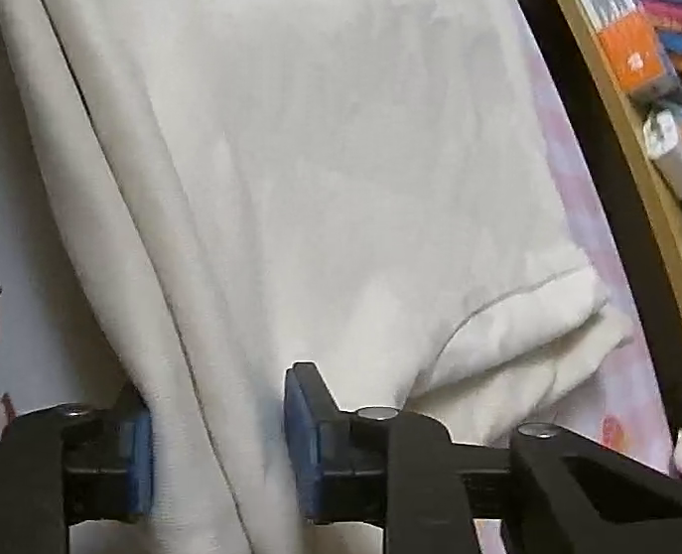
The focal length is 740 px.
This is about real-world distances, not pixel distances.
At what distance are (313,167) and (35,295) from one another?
0.101 m

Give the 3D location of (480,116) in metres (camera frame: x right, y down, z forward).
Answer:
(0.067, -0.073, 0.338)

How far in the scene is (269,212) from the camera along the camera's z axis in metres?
0.204

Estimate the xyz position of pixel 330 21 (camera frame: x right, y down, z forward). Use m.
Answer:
(-0.003, -0.097, 0.271)

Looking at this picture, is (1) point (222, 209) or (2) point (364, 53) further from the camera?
(2) point (364, 53)

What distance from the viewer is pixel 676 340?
1.692 ft

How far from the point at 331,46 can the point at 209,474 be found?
186 mm

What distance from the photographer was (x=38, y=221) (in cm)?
16.9

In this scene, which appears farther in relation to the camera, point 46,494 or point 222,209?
point 222,209

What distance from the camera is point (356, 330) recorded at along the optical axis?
204 mm

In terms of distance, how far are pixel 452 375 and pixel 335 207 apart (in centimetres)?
6.5

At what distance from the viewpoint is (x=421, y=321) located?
0.748ft

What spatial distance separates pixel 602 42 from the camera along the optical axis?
538 millimetres

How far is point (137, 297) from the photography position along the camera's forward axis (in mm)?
128

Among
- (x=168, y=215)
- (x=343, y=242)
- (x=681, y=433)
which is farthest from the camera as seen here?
(x=681, y=433)

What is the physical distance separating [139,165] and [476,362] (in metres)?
0.154

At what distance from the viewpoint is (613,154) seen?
551mm

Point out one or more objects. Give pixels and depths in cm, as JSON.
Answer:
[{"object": "shirt", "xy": [269, 61], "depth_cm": 23.6}]
